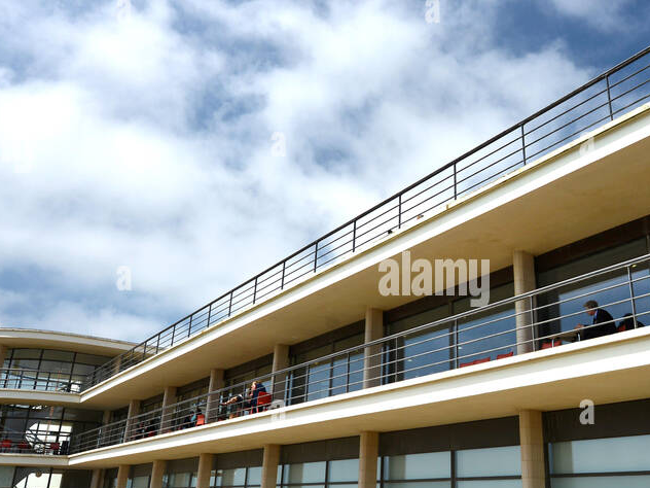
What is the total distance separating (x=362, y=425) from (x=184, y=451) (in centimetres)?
1101

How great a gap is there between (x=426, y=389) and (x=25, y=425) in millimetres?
29779

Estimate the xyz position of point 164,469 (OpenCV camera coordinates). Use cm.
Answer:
(-685, 996, 2559)

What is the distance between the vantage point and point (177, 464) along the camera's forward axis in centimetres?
2498

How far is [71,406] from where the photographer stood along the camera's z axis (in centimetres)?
3414

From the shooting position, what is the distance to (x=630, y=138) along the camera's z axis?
860 cm

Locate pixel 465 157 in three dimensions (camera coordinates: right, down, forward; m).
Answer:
(3.08, -1.84, 12.37)

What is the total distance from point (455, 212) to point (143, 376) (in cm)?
1867

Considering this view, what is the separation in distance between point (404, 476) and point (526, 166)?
7702 millimetres

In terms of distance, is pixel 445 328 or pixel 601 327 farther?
pixel 445 328

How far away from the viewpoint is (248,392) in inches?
813

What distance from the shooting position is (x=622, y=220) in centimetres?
1026

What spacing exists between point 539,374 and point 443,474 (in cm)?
467

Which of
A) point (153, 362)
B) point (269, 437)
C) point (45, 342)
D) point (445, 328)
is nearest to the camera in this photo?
point (445, 328)

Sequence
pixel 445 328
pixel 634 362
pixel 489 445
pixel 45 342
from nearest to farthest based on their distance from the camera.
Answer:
pixel 634 362 < pixel 489 445 < pixel 445 328 < pixel 45 342

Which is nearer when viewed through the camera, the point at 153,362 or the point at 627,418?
the point at 627,418

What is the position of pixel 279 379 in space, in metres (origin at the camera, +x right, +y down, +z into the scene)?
(-1.40, 4.50, 18.97)

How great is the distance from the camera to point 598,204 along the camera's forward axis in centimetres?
999

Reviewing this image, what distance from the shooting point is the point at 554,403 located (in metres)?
9.59

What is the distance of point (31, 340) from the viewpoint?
3500 cm

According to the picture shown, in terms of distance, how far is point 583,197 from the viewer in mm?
9877

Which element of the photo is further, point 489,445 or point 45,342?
point 45,342

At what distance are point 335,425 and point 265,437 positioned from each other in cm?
358
